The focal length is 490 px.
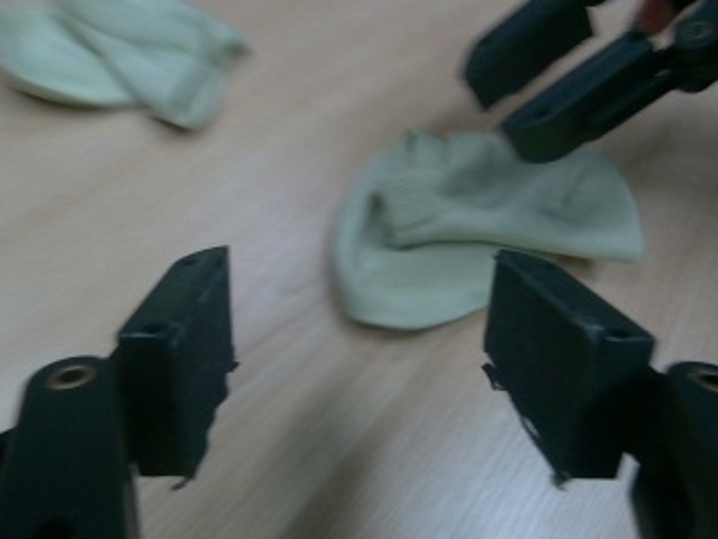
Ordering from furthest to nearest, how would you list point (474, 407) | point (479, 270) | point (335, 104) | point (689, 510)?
1. point (335, 104)
2. point (479, 270)
3. point (474, 407)
4. point (689, 510)

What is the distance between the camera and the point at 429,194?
179 millimetres

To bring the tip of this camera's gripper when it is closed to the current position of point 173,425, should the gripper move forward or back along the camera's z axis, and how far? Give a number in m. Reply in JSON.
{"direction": "back", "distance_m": 0.043}

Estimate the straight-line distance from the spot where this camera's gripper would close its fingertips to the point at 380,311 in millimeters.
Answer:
43

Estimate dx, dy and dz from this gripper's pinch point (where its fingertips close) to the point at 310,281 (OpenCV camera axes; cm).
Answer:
(-1.6, -0.4, 4.5)

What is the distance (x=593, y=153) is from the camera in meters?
0.201

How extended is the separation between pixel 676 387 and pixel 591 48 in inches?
10.50

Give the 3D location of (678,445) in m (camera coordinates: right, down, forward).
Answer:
(0.040, 0.022, 0.065)

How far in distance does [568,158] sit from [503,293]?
12.2 cm

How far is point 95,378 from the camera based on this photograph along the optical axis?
0.217ft

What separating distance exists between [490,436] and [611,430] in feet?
0.223

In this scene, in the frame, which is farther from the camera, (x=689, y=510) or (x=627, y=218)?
(x=627, y=218)

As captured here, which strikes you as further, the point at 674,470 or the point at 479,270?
the point at 479,270

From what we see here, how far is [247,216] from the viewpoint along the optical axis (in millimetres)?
169

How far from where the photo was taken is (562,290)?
0.086m

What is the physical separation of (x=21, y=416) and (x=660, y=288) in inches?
7.86

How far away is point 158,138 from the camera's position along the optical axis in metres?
0.183

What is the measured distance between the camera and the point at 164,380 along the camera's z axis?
0.069 metres

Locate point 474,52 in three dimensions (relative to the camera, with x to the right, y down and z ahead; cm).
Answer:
(3.6, -6.9, 15.9)

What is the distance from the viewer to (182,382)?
0.071m

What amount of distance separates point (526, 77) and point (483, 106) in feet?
0.054

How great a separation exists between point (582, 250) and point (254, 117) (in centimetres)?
13.5

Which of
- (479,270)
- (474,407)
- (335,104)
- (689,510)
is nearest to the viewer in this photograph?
(689,510)

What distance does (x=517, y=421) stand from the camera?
0.477ft

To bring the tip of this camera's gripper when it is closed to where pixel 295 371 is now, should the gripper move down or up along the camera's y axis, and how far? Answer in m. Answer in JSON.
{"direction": "down", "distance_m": 0.022}

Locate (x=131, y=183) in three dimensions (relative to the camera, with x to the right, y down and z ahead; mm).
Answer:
(-82, -31, 168)

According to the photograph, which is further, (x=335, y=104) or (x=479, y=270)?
(x=335, y=104)
